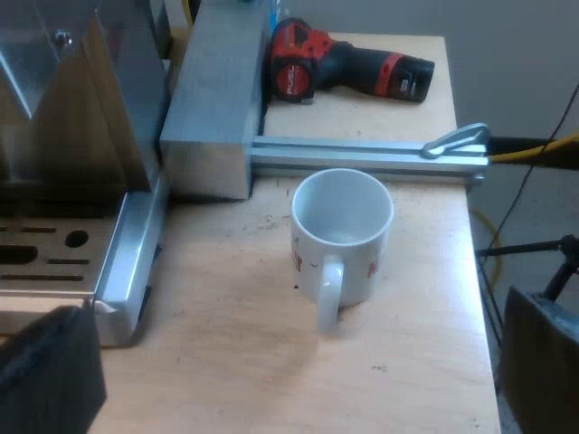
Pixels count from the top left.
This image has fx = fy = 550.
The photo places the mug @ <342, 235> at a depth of 0.515 m.
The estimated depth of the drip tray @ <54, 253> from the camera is 0.455 m.
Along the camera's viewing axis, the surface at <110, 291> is 0.436 m out.
